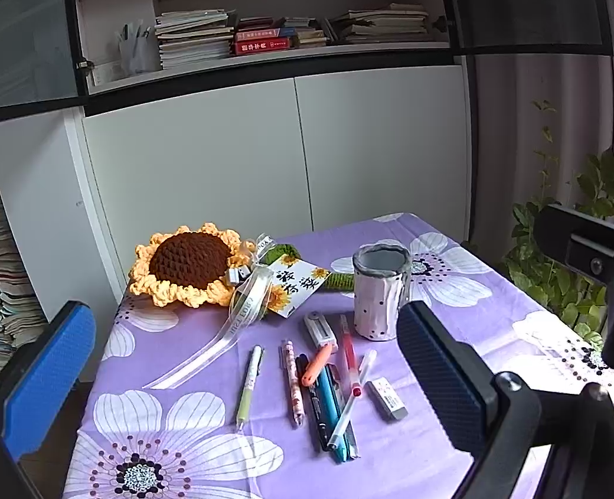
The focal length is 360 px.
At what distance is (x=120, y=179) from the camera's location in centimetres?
78.8

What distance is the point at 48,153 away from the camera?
0.652 metres

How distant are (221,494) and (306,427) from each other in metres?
0.108

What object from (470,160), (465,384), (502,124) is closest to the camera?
(465,384)

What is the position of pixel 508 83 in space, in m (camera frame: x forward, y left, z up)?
(0.850, -0.600, 0.442)

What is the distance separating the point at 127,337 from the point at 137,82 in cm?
59.7

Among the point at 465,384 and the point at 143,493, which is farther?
the point at 143,493

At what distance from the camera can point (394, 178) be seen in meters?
0.999

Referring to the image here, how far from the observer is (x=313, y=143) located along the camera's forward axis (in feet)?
2.920

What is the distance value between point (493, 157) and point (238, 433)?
1.056m

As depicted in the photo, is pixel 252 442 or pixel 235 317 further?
pixel 235 317

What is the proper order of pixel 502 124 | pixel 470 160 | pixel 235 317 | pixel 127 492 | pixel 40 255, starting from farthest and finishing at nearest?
pixel 470 160, pixel 502 124, pixel 40 255, pixel 235 317, pixel 127 492

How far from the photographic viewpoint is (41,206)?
0.694 m

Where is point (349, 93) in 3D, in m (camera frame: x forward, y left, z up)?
(0.861, -0.119, 0.392)

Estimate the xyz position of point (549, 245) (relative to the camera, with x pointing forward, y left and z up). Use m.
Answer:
(0.115, -0.092, -0.002)

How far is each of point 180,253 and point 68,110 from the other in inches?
18.82

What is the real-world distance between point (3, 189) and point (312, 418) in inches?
33.57

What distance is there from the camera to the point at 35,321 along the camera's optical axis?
0.888 meters

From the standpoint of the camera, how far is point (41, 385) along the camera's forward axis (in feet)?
0.230

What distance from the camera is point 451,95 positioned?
3.111 feet

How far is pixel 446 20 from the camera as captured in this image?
871 mm

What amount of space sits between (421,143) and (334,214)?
0.328 meters
